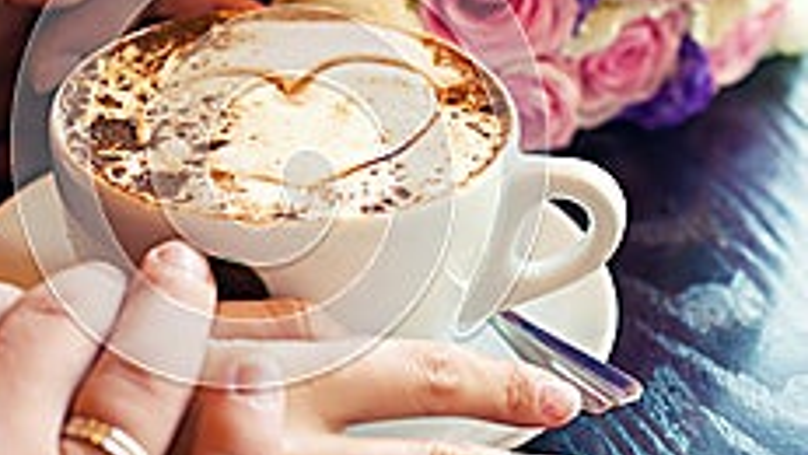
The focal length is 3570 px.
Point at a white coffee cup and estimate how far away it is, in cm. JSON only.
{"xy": [323, 169], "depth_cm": 81.5}
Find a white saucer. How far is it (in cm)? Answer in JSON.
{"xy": [50, 246], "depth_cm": 84.6}
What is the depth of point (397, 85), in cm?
84.7
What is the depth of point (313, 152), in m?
0.820
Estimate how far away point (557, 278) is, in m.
0.849
